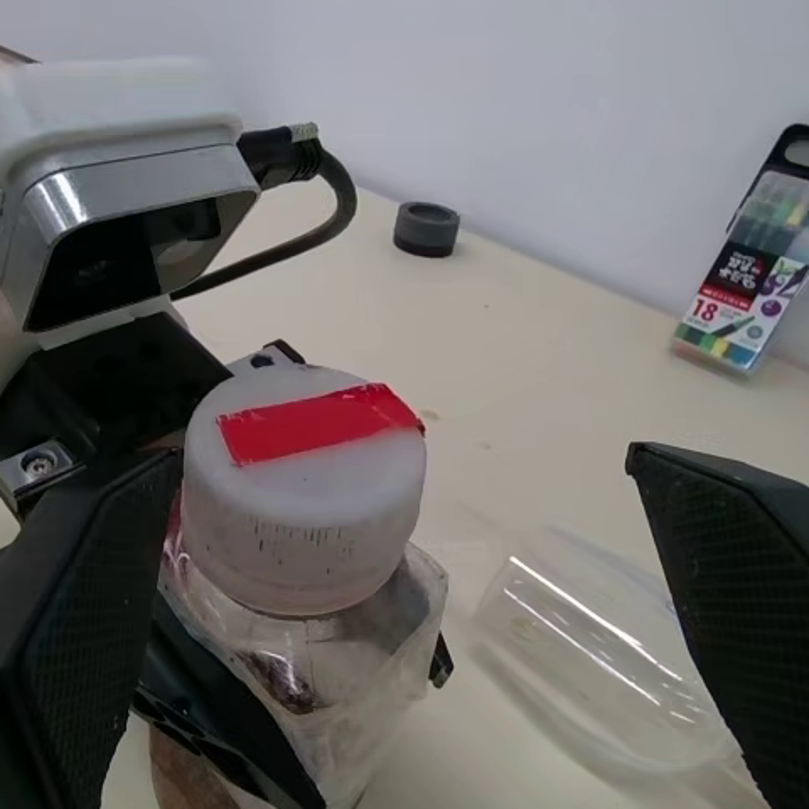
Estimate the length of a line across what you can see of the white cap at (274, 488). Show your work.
Physical span ≈ 3.7 cm
Endpoints: (184, 483), (420, 498)
Span in the image = √((420 − 184)² + (498 − 483)²) = 236 px
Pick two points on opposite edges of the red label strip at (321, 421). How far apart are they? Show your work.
Physical span ≈ 3.2 cm
Endpoints: (224, 440), (406, 406)
Span in the image = √((406 − 224)² + (440 − 406)²) = 185 px
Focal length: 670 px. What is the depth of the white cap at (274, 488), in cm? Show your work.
Distance = focal length × physical span / span in the image = 670 × 3.7 / 236 = 10.5 cm
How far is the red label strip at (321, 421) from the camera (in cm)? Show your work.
Distance = focal length × physical span / span in the image = 670 × 3.2 / 185 = 11.6 cm
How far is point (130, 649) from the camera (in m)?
0.08
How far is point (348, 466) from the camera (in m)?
0.10
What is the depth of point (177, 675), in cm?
11.8
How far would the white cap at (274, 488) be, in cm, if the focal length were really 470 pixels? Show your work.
Distance = focal length × physical span / span in the image = 470 × 3.7 / 236 = 7.4 cm
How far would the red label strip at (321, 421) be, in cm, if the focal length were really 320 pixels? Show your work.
Distance = focal length × physical span / span in the image = 320 × 3.2 / 185 = 5.5 cm
